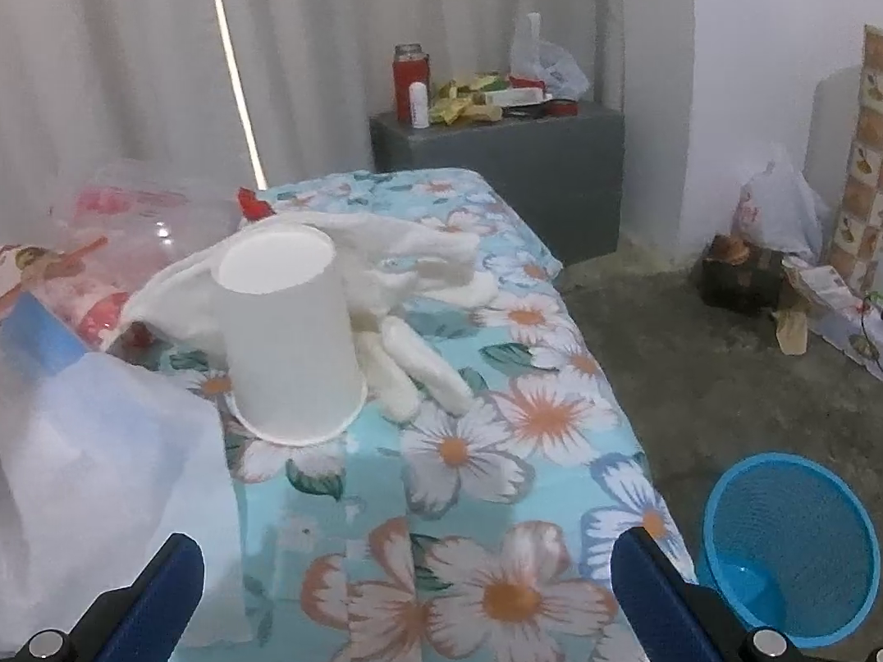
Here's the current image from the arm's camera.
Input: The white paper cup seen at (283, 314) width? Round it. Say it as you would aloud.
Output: Six centimetres.
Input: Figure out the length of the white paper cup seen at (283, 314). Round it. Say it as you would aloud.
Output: Ten centimetres.
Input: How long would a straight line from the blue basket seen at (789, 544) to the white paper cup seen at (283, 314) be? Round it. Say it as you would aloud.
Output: Seventy-one centimetres.
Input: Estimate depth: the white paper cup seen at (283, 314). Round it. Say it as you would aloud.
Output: Nineteen centimetres.
